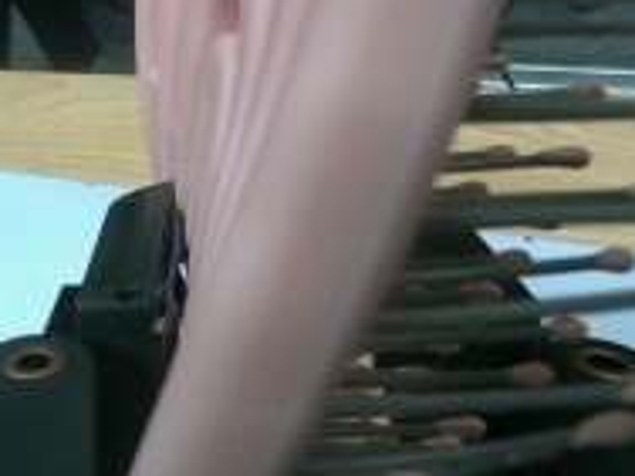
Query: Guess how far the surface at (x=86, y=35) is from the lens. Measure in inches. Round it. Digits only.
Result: 56
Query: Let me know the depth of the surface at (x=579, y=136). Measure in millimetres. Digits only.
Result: 323
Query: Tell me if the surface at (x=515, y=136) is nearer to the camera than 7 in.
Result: nope
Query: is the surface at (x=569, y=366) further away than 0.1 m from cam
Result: nope
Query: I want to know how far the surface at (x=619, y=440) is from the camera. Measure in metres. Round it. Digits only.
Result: 0.07
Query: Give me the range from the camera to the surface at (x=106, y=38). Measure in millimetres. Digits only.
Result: 1457
